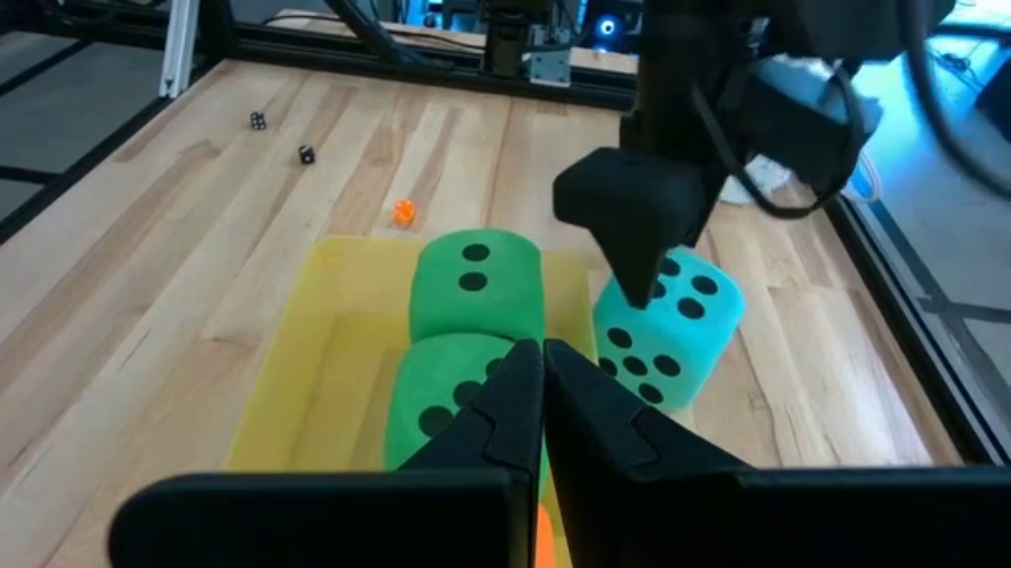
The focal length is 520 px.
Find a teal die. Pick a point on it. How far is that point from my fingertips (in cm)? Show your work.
Where the fingertips would meet: at (551, 372), depth ≈ 10.9 cm
Teal die: at (661, 341), depth ≈ 30.8 cm
Ahead = object depth − fingertip depth = 30.8 − 10.9 = 19.9 cm
Right of the fingertips ≈ 8.4 cm
Down from the fingertips ≈ 1.5 cm
Total distance = √(ahead² + right² + down²) = √(19.9² + 8.4² + 1.5²) = 21.7 cm
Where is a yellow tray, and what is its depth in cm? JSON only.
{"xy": [313, 420], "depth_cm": 32.6}
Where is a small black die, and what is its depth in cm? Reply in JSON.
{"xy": [307, 155], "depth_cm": 51.5}
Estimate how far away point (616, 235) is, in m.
0.234
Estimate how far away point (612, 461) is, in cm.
6.1
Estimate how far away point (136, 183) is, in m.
0.470
